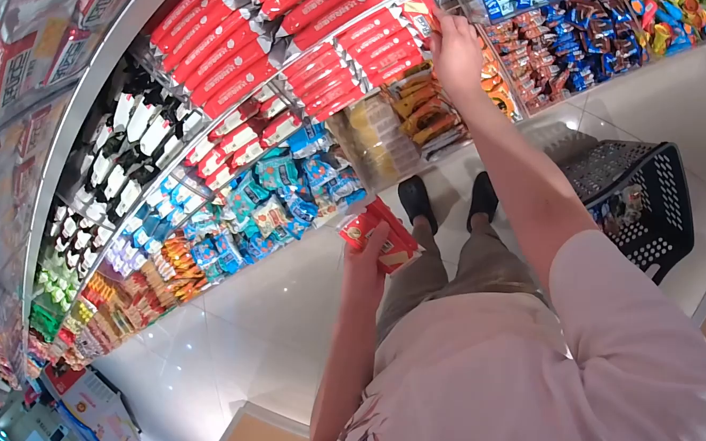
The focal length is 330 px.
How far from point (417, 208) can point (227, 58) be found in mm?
1068

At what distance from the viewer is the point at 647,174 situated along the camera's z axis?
760 mm

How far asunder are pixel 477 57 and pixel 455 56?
3.5 centimetres

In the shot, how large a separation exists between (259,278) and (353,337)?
1.408 m

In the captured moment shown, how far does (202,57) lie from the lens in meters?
0.270

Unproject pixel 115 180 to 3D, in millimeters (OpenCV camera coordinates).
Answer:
(-387, -70, 423)

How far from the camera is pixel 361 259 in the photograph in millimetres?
425

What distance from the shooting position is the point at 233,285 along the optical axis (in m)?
1.777

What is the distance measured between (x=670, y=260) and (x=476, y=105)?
0.894m

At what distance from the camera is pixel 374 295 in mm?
437

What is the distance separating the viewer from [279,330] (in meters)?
1.805

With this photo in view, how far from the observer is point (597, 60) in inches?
22.05

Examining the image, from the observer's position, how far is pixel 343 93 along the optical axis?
0.529 metres

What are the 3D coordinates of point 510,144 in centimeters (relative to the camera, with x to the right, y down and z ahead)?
(17.9, -9.1, 34.0)

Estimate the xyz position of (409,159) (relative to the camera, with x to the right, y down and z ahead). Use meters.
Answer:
(0.138, -0.152, 0.794)

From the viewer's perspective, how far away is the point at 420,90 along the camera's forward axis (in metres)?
0.661

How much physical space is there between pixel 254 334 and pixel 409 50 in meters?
1.867

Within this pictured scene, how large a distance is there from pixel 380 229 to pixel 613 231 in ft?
3.439
